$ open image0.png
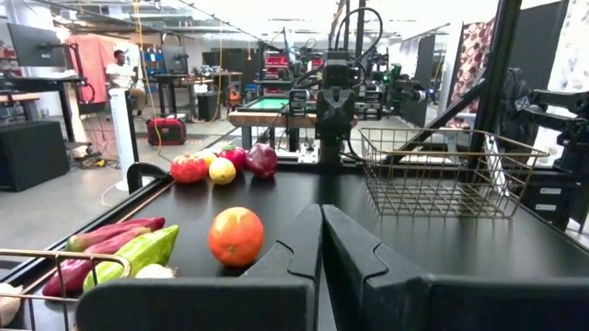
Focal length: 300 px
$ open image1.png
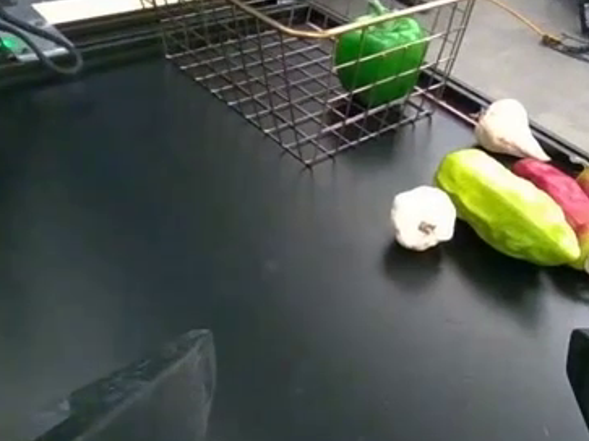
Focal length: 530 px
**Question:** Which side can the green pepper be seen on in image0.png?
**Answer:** left

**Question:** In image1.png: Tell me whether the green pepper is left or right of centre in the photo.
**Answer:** right

